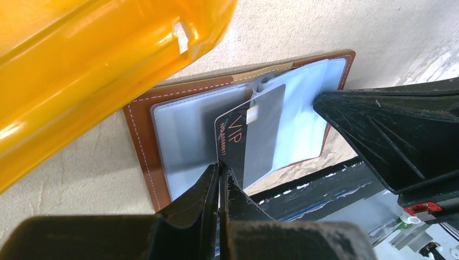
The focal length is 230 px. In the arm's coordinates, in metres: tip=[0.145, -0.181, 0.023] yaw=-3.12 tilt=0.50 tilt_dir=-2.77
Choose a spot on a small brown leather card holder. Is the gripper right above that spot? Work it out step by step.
Small brown leather card holder: at (168, 92)
Spot straight below the gripper: (211, 155)
Gap right in the image ~ -0.021 m
Gap up in the image ~ 0.053 m
Image right, in the arm's axes = (cos(yaw), sin(yaw)) = (cos(-3.12), sin(-3.12)) = (-1.000, -0.022)
Image up, in the arm's axes = (-sin(yaw), cos(yaw)) = (0.022, -1.000)
Move = gap right * image right + gap up * image up = -0.021 * (-1.000, -0.022) + 0.053 * (0.022, -1.000) = (0.022, -0.053) m
New position = tip + move = (0.145, -0.181) + (0.022, -0.053) = (0.167, -0.234) m
Length of the move = sqrt(0.022**2 + (-0.053)**2) = 0.057 m
Lined up (within 0.02 m)? 0.057 >= 0.02, so no
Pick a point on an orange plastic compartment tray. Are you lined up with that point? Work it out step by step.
Orange plastic compartment tray: at (71, 46)
Spot straight below the gripper: (211, 155)
Gap right in the image ~ -0.052 m
Gap up in the image ~ 0.085 m
Image right, in the arm's axes = (cos(yaw), sin(yaw)) = (cos(-3.12), sin(-3.12)) = (-1.000, -0.022)
Image up, in the arm's axes = (-sin(yaw), cos(yaw)) = (0.022, -1.000)
Move = gap right * image right + gap up * image up = -0.052 * (-1.000, -0.022) + 0.085 * (0.022, -1.000) = (0.054, -0.084) m
New position = tip + move = (0.145, -0.181) + (0.054, -0.084) = (0.199, -0.265) m
Length of the move = sqrt(0.054**2 + (-0.084)**2) = 0.100 m
Lined up (within 0.02 m)? 0.100 >= 0.02, so no
